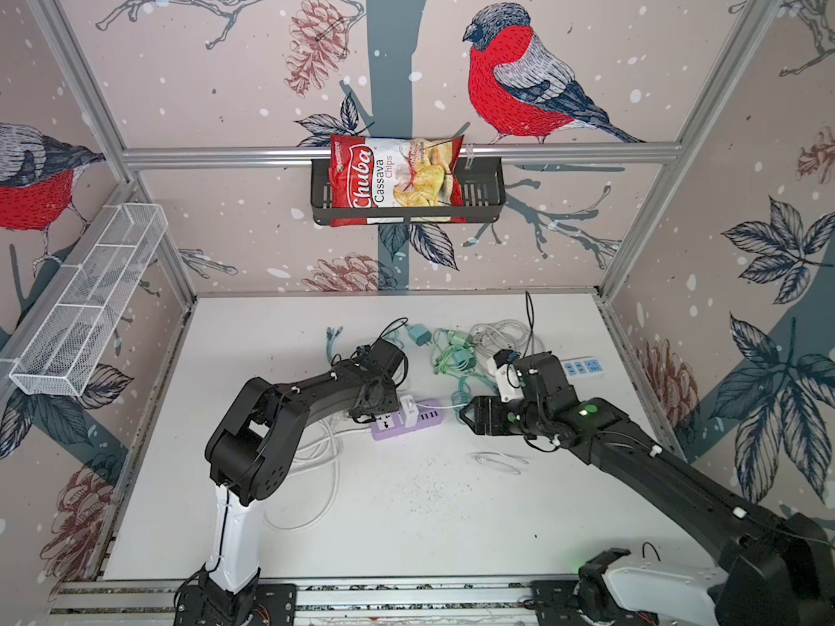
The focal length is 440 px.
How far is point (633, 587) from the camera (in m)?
0.595
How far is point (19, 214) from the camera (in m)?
0.716
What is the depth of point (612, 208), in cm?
109.2
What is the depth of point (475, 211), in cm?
96.3
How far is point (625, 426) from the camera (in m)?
0.564
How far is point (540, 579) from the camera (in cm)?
76.7
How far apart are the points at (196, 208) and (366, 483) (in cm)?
77.9
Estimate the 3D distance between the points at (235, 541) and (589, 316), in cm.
106.7
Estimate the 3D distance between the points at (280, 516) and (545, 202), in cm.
94.4
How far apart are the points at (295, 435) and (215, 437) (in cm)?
10.3
